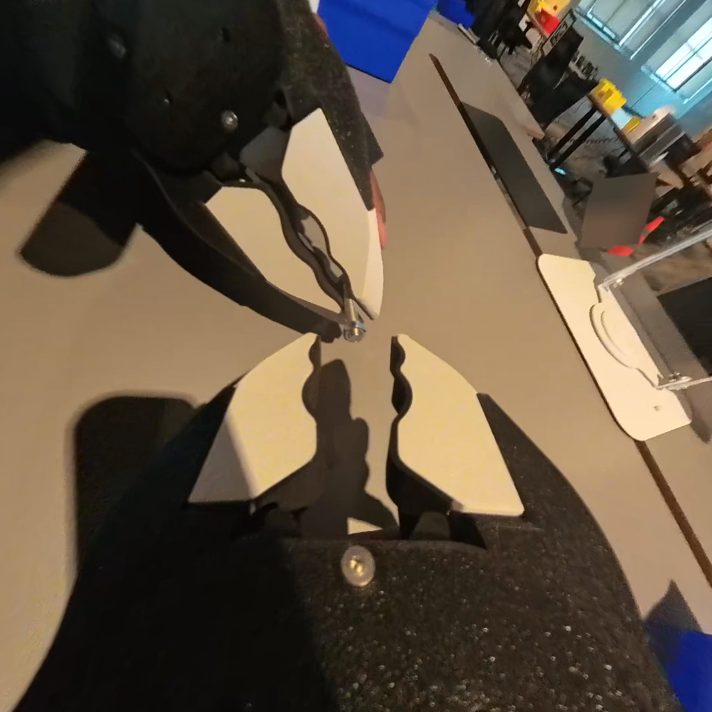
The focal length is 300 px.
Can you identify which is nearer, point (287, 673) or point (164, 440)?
point (287, 673)

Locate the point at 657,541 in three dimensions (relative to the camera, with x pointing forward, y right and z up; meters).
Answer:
(0.250, 0.253, -0.155)

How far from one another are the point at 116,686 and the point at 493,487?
67mm

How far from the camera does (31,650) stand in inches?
4.04

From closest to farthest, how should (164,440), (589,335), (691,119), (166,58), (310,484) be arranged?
(310,484) < (166,58) < (164,440) < (589,335) < (691,119)

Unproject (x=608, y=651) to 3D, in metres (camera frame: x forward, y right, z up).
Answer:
(0.043, 0.036, -0.042)

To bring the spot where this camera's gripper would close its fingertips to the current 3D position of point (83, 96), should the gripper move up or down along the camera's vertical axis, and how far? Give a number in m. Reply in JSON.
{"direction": "up", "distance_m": 0.100}

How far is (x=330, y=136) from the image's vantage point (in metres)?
0.117

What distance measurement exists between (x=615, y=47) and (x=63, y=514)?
25.655 ft

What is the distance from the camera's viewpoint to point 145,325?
0.159 metres

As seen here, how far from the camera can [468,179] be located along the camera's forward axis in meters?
0.377

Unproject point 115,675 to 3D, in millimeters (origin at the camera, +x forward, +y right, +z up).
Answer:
(38, -31, -41)

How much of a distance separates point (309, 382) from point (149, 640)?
6.6cm

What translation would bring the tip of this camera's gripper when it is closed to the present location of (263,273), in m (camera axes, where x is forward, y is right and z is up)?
(0.004, -0.045, 0.030)

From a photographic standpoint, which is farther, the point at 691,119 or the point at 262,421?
the point at 691,119

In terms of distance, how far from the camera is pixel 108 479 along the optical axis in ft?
0.421

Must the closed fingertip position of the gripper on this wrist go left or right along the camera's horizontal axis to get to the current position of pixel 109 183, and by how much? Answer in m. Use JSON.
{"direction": "left", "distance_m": 0.151}

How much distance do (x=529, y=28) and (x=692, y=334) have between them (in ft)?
14.736

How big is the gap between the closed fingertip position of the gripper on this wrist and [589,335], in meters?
0.324

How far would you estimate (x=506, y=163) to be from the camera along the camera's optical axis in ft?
1.471

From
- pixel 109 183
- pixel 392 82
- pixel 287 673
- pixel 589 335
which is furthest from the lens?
pixel 392 82

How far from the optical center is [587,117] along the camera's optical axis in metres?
3.471

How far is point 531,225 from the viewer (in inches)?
15.61

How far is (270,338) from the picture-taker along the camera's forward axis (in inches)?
7.27

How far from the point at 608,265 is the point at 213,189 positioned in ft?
1.784

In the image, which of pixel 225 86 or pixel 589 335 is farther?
pixel 589 335

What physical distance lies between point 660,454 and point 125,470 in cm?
44.7
